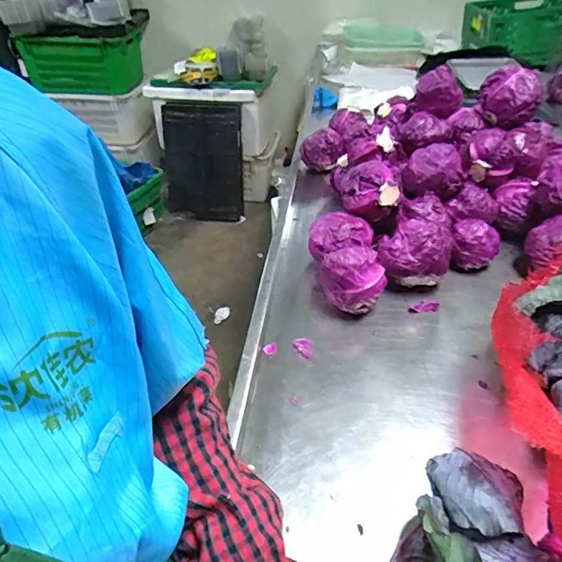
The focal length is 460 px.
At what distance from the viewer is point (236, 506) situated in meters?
0.368

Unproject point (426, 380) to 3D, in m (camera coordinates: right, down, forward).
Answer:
(0.220, 0.150, 0.693)

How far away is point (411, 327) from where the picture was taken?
78.8 centimetres

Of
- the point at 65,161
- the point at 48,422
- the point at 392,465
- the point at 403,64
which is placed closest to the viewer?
the point at 48,422

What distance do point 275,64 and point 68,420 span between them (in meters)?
2.293

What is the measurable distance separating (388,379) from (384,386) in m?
0.016

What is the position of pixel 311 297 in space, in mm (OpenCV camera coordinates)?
(59, 31, 879)

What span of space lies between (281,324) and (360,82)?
1.234 metres

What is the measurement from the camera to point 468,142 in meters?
0.936

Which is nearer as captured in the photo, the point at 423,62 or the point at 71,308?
the point at 71,308

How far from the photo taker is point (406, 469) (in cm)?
59.0

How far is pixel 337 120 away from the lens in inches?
50.23

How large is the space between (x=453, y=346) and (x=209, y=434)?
481 millimetres

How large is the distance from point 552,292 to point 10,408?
2.200ft

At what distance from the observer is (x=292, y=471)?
0.588 m

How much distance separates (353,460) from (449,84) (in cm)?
80.0

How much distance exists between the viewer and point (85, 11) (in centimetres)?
231.0

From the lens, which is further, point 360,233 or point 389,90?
point 389,90

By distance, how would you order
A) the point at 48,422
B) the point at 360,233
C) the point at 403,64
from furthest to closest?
the point at 403,64, the point at 360,233, the point at 48,422

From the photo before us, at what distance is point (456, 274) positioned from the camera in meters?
0.889

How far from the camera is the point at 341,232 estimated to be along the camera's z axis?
0.835 m

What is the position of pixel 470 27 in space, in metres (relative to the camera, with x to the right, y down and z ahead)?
(0.710, -0.952, 1.725)

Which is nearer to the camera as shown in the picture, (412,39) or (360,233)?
(360,233)
